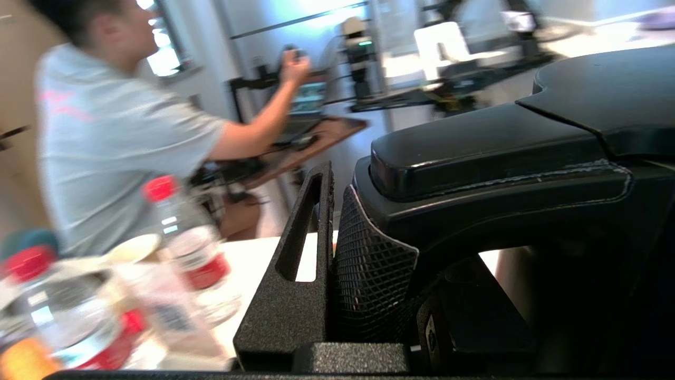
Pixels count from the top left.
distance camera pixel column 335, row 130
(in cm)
The camera is 129.8cm from pixel column 335, row 130.
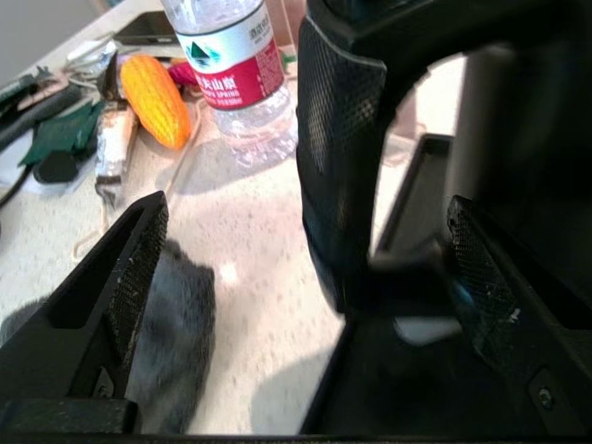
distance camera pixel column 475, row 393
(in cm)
The camera is 18.9cm from pixel column 475, row 393.
